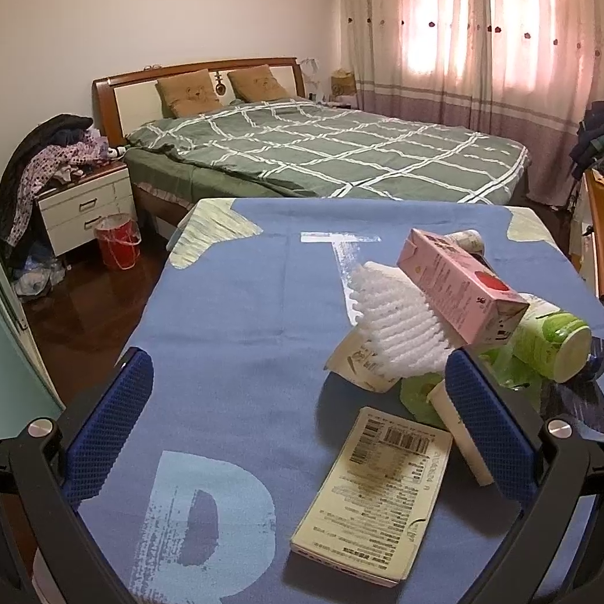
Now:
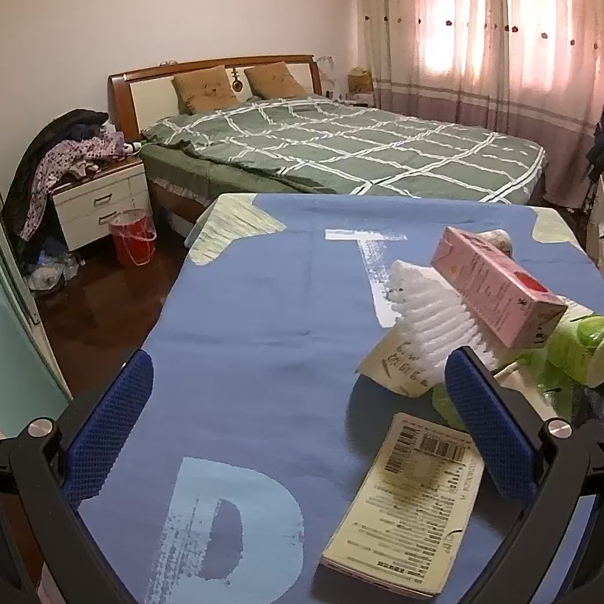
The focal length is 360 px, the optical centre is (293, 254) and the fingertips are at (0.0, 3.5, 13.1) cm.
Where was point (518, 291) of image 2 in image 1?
[477, 290]
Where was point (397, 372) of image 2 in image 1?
[362, 368]
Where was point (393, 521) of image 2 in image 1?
[358, 510]
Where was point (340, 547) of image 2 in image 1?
[307, 533]
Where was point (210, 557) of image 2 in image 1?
[188, 544]
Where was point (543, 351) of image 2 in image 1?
[508, 348]
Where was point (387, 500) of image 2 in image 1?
[352, 490]
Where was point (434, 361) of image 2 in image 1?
[391, 356]
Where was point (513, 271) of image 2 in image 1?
[474, 270]
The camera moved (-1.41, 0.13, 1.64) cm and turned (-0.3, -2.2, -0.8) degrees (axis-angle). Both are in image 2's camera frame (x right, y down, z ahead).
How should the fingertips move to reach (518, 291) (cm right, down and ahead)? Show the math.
In image 1: (477, 290)
Lens distortion: too large to triangulate
Estimated depth ~ 21.0 cm
Right of the camera ~ 15.4 cm
Down from the camera ~ 2.6 cm
From the fingertips = (right, down, depth) - fingertips = (15.4, 2.6, 21.0) - (0.0, 3.5, 13.1) = (15.4, -0.9, 7.9) cm
Between the fingers? no
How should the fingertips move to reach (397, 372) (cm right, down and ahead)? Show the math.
In image 1: (362, 368)
Lens distortion: too large to triangulate
Estimated depth ~ 24.4 cm
Right of the camera ~ 7.6 cm
Down from the camera ~ 8.6 cm
From the fingertips = (right, down, depth) - fingertips = (7.6, 8.6, 24.4) - (0.0, 3.5, 13.1) = (7.6, 5.1, 11.3) cm
Between the fingers? no
